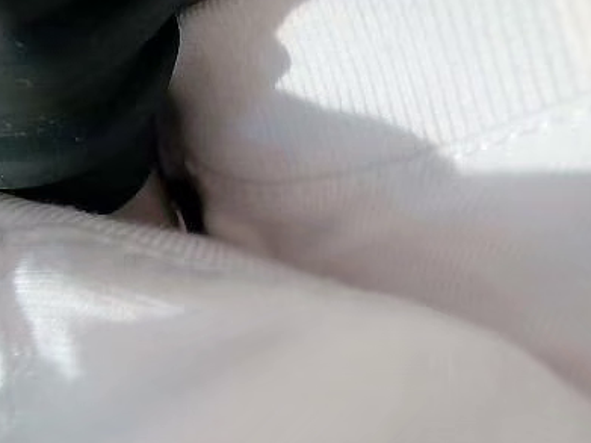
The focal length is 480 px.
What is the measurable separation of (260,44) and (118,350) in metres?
0.051

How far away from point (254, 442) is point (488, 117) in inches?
2.34

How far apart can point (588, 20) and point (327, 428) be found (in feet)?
0.231

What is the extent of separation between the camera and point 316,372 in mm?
80

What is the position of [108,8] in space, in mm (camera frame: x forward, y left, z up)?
(51, 21, 24)

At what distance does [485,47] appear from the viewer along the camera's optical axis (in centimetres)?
7.3

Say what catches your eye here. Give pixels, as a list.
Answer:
- white cloth (430, 278)

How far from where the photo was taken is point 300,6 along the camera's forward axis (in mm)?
70

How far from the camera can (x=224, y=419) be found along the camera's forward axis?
7.3cm

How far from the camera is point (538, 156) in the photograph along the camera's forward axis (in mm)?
78

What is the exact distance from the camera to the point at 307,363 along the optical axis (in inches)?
3.13

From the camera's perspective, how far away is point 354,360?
82 millimetres

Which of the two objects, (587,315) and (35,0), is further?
(587,315)

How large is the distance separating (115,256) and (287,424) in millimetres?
38

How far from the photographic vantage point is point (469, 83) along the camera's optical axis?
2.92 inches

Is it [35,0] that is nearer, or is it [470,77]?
[35,0]

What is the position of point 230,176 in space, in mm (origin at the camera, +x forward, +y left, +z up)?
(81, 11, 8)
